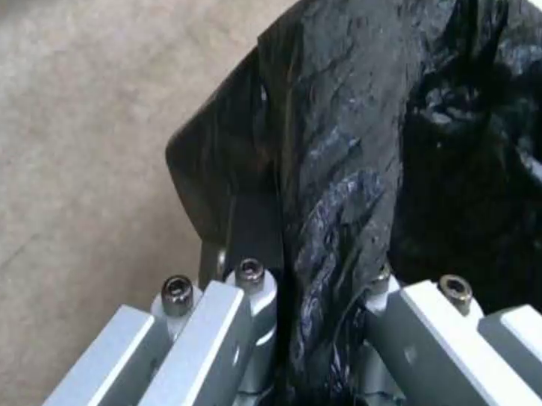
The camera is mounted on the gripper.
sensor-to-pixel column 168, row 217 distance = 39 cm
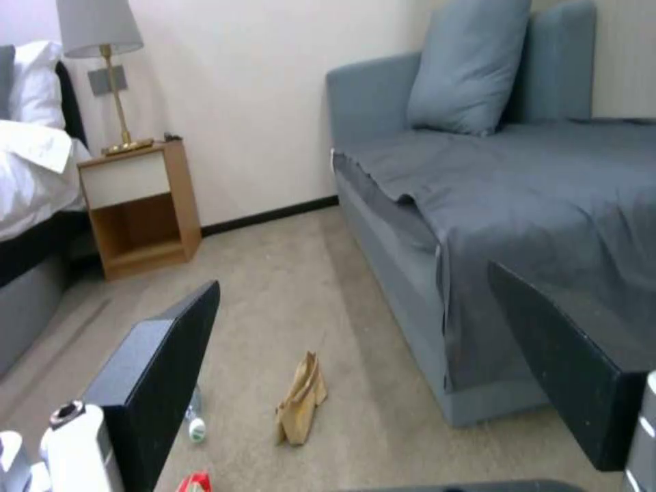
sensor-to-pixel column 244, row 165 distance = 193 cm
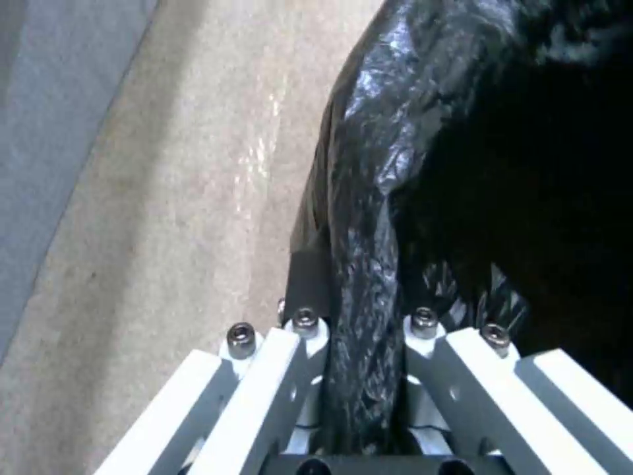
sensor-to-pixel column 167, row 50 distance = 45 cm
